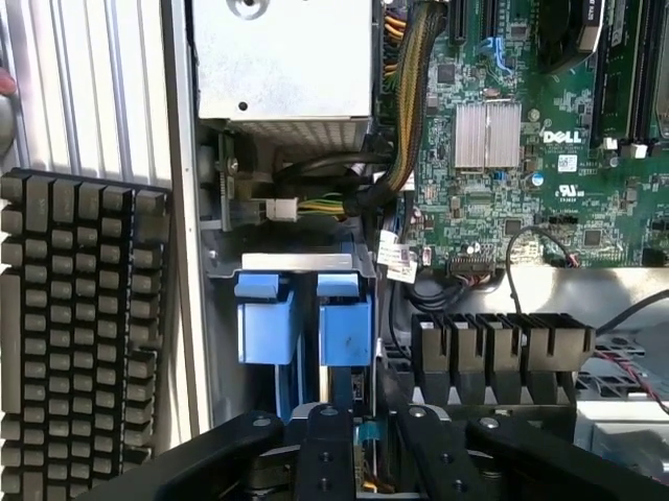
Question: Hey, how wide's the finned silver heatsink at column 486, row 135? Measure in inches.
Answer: 1.7

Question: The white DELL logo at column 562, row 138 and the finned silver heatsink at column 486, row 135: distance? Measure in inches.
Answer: 2.2

